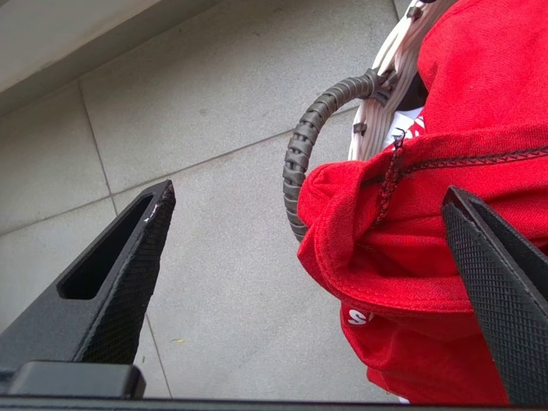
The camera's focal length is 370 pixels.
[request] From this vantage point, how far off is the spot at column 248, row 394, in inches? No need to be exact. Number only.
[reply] 27
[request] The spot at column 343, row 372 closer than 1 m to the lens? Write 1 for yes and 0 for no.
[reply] 1
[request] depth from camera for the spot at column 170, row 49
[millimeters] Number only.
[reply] 660
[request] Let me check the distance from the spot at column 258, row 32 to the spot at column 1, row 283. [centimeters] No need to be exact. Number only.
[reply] 82
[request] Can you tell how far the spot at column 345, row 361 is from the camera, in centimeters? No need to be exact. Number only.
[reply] 62
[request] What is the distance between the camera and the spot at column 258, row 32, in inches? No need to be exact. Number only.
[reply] 24
